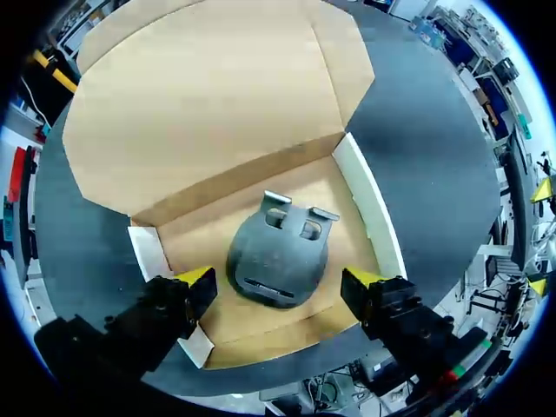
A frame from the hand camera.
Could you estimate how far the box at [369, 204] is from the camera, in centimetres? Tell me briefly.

The camera is separated from the box at [369, 204] by 13 centimetres.

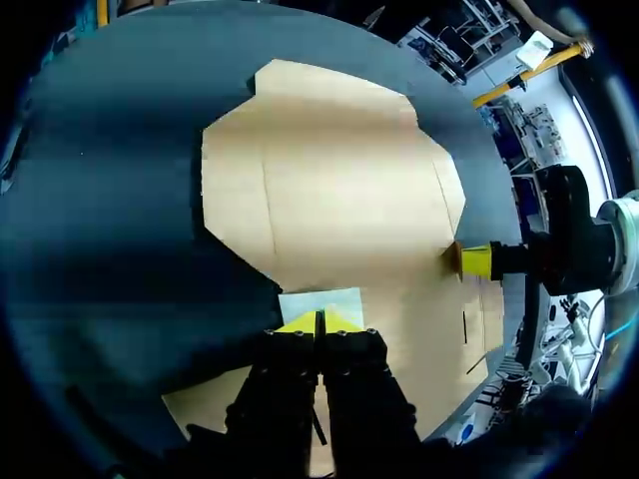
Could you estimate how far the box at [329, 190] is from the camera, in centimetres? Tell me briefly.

The camera is separated from the box at [329, 190] by 14 centimetres.

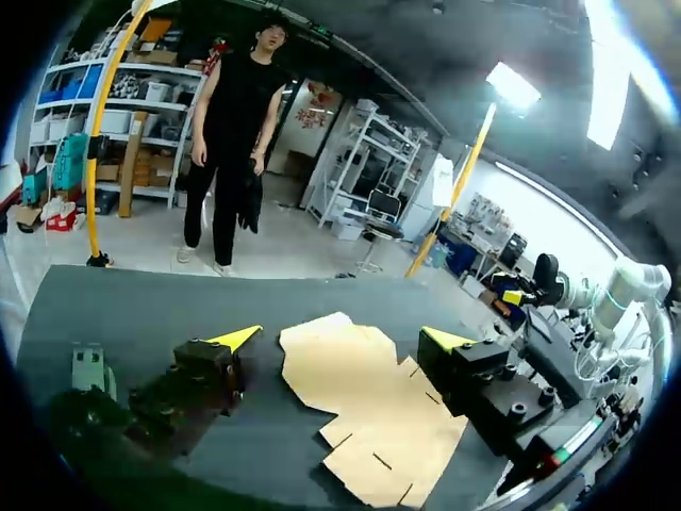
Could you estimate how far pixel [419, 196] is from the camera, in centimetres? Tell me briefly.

The camera is separated from pixel [419, 196] by 394 centimetres.

